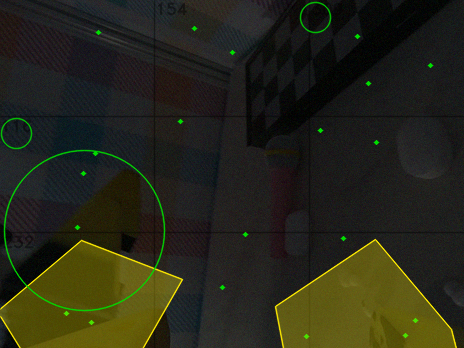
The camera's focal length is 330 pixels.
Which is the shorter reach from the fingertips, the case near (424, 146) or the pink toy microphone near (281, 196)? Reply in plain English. The hand is nearer to either the case near (424, 146) or the pink toy microphone near (281, 196), and that one is the case.
